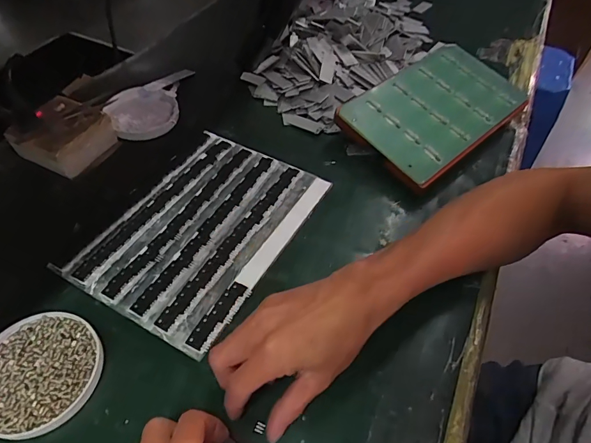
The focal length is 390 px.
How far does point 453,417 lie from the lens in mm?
314

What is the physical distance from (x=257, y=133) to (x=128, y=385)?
13.47 inches

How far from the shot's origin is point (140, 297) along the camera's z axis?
14.40 inches

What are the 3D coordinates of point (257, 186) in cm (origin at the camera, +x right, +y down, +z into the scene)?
(-4.4, -4.1, 45.4)

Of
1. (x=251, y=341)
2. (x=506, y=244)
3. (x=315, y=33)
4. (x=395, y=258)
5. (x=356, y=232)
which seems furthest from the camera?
(x=315, y=33)

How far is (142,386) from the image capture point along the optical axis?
1.071 feet

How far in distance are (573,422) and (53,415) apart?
493mm

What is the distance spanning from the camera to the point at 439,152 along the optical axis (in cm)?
46.1

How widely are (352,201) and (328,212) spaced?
0.036 metres

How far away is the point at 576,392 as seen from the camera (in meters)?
0.440

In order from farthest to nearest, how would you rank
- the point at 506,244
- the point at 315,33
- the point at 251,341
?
the point at 315,33 > the point at 506,244 > the point at 251,341

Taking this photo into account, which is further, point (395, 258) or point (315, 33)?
point (315, 33)

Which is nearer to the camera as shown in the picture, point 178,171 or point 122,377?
point 122,377

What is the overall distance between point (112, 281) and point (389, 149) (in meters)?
0.328

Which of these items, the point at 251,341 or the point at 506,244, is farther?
the point at 506,244

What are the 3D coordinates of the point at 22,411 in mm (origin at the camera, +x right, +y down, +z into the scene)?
(-214, 149, 306)

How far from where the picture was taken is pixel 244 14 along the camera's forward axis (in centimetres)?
74.3

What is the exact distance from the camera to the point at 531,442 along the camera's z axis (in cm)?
41.9

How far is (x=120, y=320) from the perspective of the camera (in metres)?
0.357

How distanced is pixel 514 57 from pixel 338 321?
23.15 inches

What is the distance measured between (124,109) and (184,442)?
1.551ft

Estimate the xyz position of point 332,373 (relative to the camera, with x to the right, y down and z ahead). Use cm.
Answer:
(2.7, 11.3, 28.8)

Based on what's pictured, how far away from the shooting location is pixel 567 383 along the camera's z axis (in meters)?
0.458
